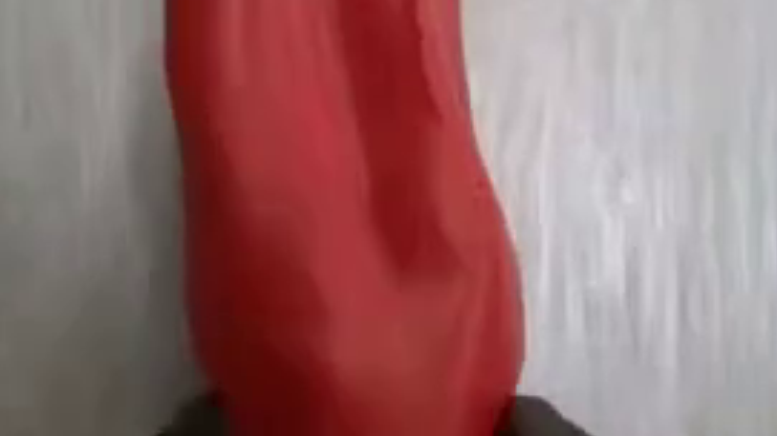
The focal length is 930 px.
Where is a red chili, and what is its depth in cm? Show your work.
Location: (334, 196)
Endpoints: (186, 293), (514, 260)
Size in pixels = √((514 - 186)² + (293 - 260)²) = 330 px
Actual size ≈ 3.6 cm
Distance from the camera = focal length × actual size / size in pixels = 930 × 3.6 / 330 = 10.1 cm
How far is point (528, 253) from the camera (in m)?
0.139
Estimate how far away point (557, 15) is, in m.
0.141
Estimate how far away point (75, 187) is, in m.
0.133
